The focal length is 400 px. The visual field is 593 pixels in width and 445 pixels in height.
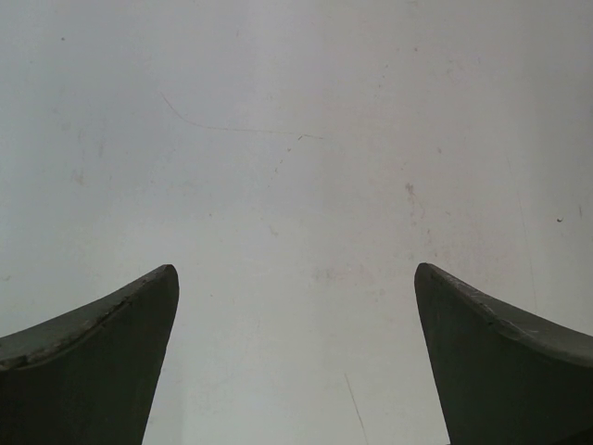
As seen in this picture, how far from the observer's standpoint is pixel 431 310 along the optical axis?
12.7 cm

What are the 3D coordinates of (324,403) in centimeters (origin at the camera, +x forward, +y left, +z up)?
(36.1, -2.6, -16.5)

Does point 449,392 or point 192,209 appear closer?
point 449,392

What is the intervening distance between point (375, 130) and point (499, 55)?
25.8cm

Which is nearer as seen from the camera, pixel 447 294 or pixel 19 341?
pixel 19 341

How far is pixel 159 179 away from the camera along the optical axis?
13.95 inches

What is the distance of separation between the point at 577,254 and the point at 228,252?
0.46 meters

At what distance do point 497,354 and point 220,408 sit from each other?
296 millimetres

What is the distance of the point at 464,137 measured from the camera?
0.49 m

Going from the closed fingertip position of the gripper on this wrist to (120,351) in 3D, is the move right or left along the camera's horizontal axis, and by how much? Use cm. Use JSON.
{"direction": "left", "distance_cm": 4.4}

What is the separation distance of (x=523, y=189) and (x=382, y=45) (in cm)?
25.7

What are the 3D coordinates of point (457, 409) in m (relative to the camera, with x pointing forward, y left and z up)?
(0.107, -0.044, -0.051)

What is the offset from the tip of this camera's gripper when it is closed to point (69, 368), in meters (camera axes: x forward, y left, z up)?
(-0.071, 0.045, -0.011)

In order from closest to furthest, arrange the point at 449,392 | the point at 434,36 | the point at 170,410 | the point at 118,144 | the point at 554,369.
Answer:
the point at 554,369
the point at 449,392
the point at 170,410
the point at 118,144
the point at 434,36

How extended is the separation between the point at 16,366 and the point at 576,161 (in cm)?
67.7

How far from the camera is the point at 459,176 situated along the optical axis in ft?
1.56

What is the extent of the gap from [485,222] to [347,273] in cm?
20.0

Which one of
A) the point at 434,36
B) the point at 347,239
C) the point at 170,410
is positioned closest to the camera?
the point at 170,410

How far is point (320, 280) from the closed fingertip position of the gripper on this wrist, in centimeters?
24.0

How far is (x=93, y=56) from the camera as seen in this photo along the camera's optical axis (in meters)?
0.36

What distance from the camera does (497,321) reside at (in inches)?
3.47

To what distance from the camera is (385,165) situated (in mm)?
441

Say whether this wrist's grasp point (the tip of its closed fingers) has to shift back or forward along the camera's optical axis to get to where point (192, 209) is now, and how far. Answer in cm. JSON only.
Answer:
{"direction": "forward", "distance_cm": 20.9}

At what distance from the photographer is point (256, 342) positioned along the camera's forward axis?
352 mm

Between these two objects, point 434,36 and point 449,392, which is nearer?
point 449,392

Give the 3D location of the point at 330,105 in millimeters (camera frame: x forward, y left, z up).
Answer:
(434, -37, 128)

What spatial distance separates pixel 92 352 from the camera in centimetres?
8.7
